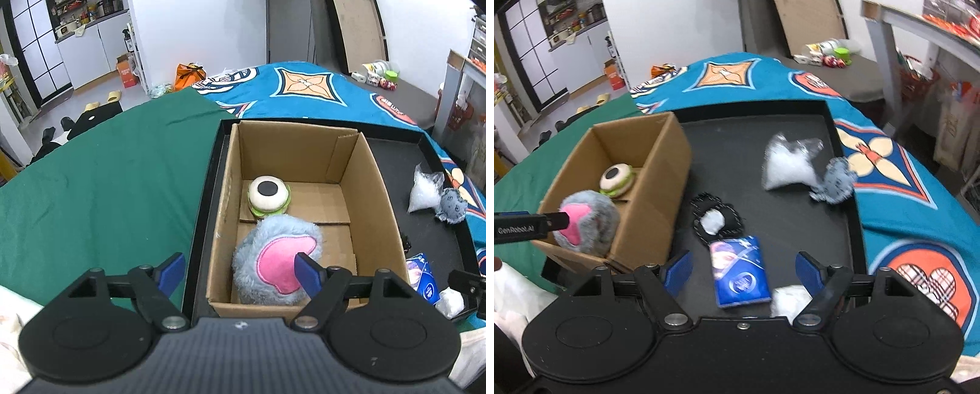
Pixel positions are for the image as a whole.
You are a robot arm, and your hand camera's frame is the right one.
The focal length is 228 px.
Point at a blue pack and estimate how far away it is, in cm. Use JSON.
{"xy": [739, 271], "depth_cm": 22.2}
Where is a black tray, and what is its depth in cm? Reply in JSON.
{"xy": [767, 130], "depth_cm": 37.3}
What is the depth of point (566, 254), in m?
0.17
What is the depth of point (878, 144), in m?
0.33
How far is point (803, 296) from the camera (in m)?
0.20
